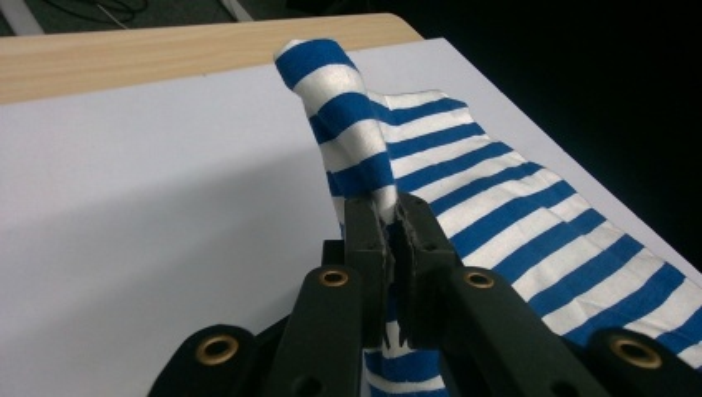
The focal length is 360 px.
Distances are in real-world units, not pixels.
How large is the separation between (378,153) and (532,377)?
7.7 centimetres

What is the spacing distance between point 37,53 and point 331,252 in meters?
0.350

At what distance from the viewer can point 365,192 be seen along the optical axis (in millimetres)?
119

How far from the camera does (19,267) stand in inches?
7.55

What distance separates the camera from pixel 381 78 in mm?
431

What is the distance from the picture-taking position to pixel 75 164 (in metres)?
0.233

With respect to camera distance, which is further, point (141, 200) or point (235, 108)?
point (235, 108)

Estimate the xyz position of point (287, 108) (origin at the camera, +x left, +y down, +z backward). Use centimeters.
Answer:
(6.0, -8.5, -33.9)

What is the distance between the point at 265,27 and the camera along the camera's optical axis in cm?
43.7

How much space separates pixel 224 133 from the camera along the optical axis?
11.58 inches

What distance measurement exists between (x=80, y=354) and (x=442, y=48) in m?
0.550

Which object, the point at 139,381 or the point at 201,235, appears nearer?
the point at 139,381

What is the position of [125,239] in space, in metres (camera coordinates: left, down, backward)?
(0.139, 0.025, -0.219)

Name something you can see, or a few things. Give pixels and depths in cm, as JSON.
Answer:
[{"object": "cloth", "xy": [365, 141], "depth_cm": 11.2}]

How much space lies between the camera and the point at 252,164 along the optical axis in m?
0.287

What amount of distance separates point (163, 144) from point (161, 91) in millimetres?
57

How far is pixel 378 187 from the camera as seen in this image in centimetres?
11.3

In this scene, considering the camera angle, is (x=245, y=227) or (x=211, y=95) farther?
(x=211, y=95)
